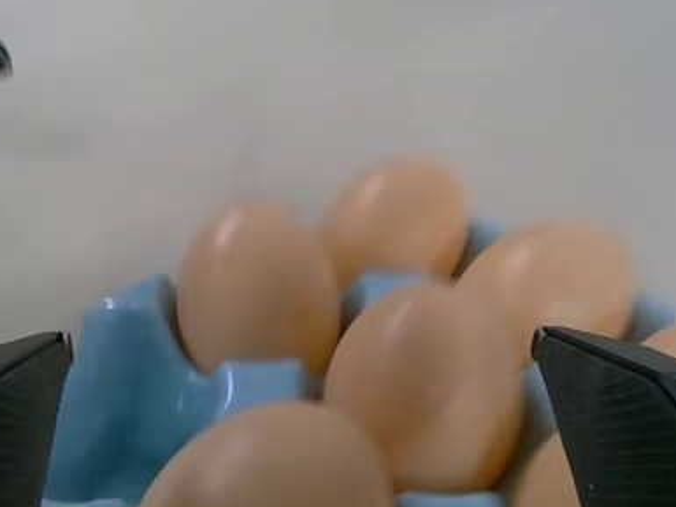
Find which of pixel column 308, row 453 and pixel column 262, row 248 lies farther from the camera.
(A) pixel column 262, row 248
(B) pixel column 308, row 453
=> A
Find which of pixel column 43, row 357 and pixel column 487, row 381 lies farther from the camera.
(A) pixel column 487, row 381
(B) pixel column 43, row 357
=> A
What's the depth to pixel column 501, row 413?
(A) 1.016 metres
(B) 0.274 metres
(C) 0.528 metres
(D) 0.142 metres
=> D
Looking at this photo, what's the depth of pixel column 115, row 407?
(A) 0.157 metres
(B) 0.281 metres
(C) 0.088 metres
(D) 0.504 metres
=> A
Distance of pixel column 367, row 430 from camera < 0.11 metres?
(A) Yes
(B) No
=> B
